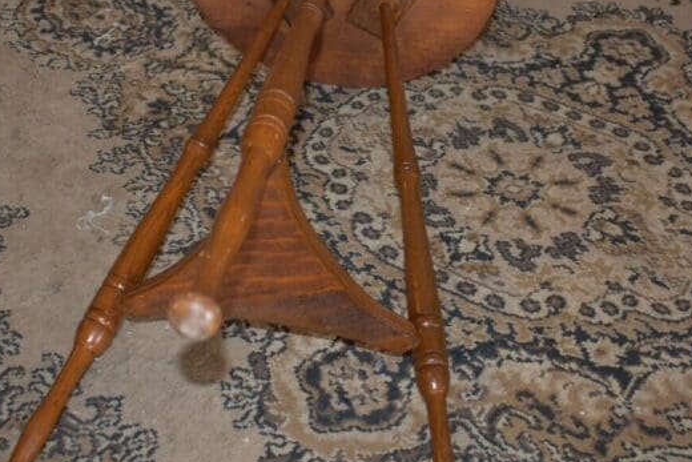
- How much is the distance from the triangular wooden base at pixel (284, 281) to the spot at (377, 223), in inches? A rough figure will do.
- 13 in
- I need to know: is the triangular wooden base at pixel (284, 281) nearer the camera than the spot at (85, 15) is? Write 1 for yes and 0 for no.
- 1
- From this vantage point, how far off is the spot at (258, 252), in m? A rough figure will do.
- 1.47 m
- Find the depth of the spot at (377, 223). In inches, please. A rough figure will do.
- 71 in
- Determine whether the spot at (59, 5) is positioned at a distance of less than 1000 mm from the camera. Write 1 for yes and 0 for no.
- 0
